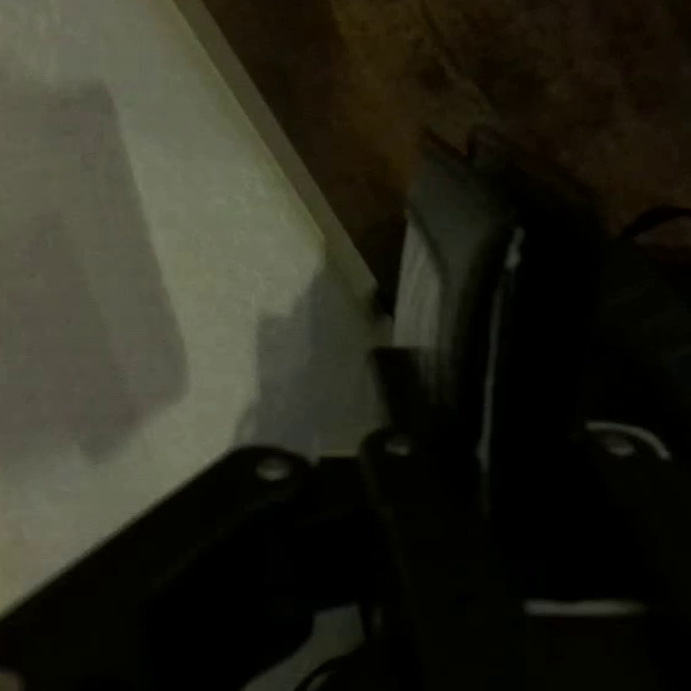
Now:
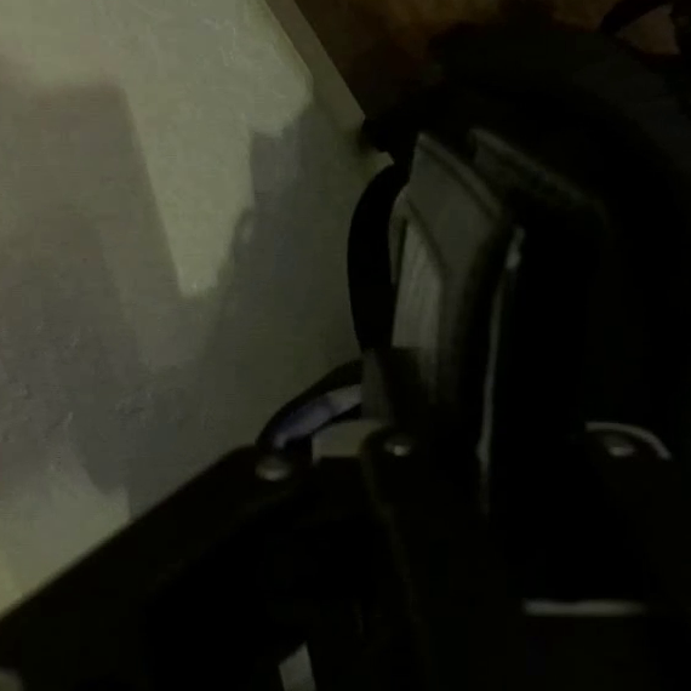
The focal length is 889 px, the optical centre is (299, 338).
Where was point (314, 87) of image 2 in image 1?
[327, 251]
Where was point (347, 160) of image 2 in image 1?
[361, 328]
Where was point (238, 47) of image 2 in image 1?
[249, 224]
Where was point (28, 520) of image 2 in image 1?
out of view
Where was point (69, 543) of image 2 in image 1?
out of view
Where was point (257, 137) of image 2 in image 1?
[265, 321]
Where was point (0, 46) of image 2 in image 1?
out of view
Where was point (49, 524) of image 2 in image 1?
out of view
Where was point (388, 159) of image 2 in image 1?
hidden
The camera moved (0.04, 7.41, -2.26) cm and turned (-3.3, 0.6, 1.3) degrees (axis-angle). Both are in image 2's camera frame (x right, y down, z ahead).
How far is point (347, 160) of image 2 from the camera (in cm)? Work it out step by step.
In image 1: (361, 328)
Lens distortion: small
Corrected for the turn = (361, 328) rotated by (3.3, -0.6, -1.3) degrees = (351, 275)
Parallax in y = 275 − 160 = 115 px
Pixels from centre = 275 − 338 = -63 px
Depth = (focal length × move down − pixels from centre × move ahead) / parallax = (889 × 7.41 − (-63) × (-2.26)) / 115 = (6587.49 − 142.38) / 115 = 6445.11 / 115 = 56.0 cm
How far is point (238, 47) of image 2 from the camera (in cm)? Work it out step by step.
In image 1: (249, 224)
Lens distortion: small
Corrected for the turn = (249, 224) rotated by (3.3, -0.6, -1.3) degrees = (236, 173)
Parallax in y = 173 − 47 = 126 px
Pixels from centre = 173 − 338 = -165 px
Depth = (focal length × move down − pixels from centre × move ahead) / parallax = (889 × 7.41 − (-165) × (-2.26)) / 126 = (6587.49 − 372.9) / 126 = 6214.59 / 126 = 49.3 cm
